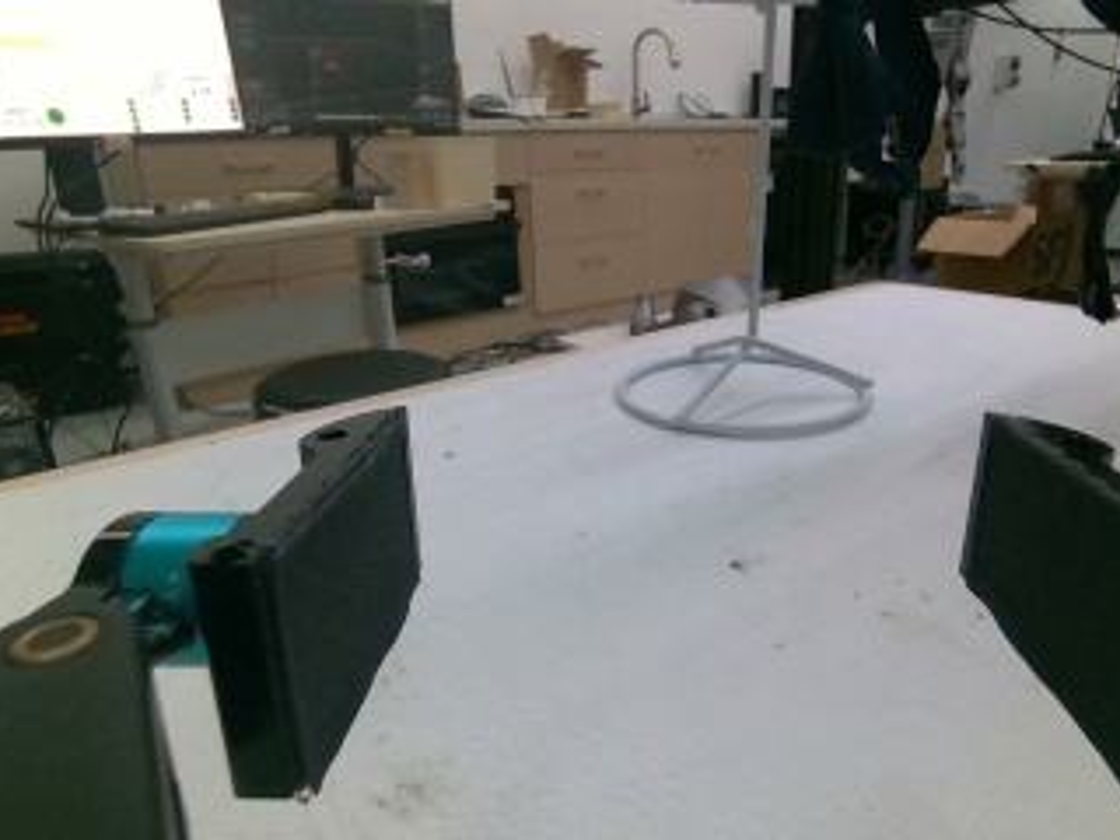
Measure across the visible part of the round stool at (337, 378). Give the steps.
Real span ≈ 30.3 cm
Opposite edges: (254, 395), (440, 358)
Apparent span = √((440 - 254)² + (395 - 358)²) = 190 px
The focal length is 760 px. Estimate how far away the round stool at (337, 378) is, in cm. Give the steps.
Depth = focal length · real span / apparent span = 760 · 30.3 / 190 = 121.2 cm
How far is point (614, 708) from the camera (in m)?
0.189
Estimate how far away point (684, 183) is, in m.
3.377
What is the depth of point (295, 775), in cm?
7.1
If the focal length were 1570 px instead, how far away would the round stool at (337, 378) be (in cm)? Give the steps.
Depth = focal length · real span / apparent span = 1570 · 30.3 / 190 = 250.4 cm
